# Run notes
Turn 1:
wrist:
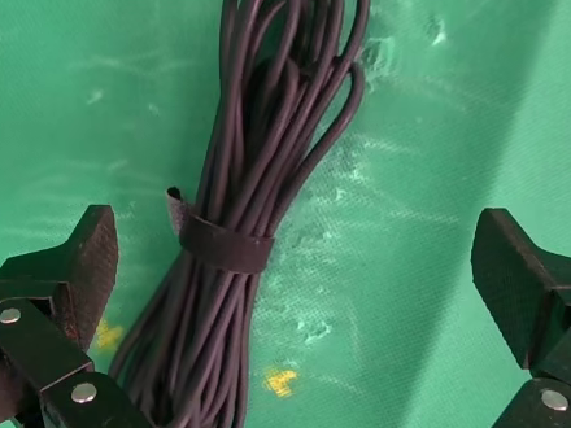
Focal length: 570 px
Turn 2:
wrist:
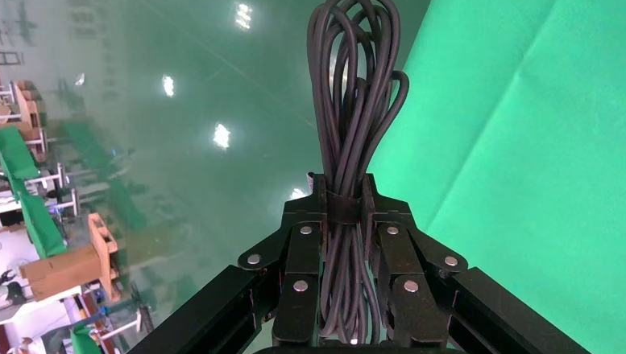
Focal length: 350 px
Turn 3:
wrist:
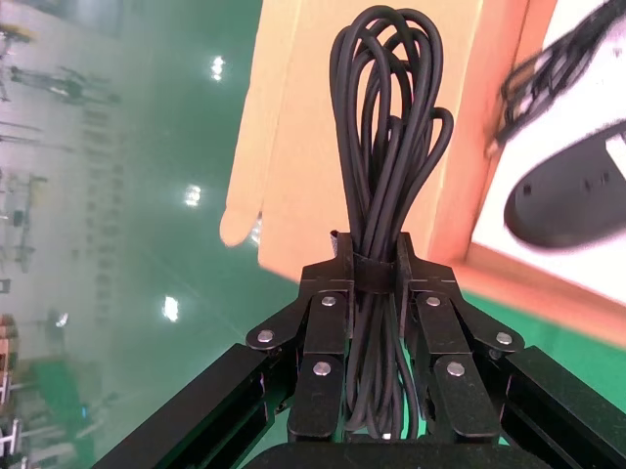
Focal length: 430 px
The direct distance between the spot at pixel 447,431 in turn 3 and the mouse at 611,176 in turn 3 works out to 22.0 cm.
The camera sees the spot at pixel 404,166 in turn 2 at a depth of 44.8 cm.
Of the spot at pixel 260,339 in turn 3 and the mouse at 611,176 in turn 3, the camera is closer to the spot at pixel 260,339 in turn 3.
